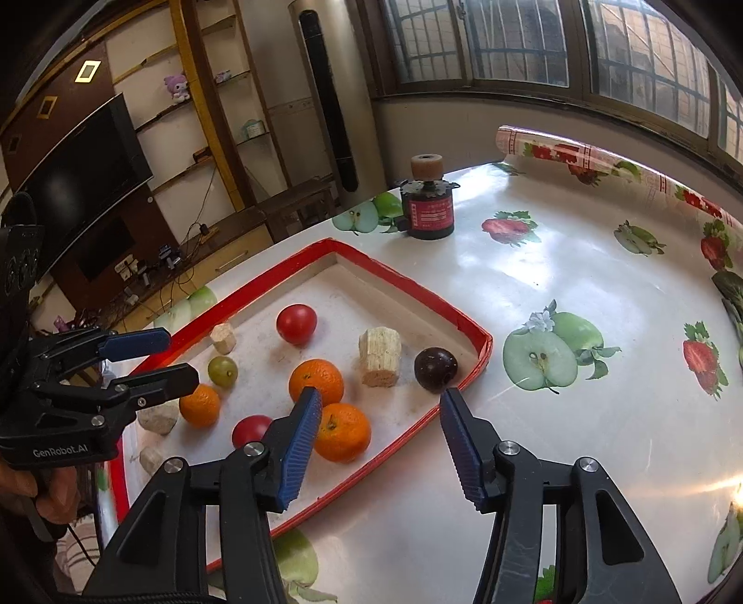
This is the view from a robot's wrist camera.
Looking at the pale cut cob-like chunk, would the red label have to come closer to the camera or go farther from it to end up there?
Closer
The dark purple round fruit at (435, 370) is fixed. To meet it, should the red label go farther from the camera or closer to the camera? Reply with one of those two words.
Closer
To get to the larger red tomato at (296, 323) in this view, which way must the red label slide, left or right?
Left
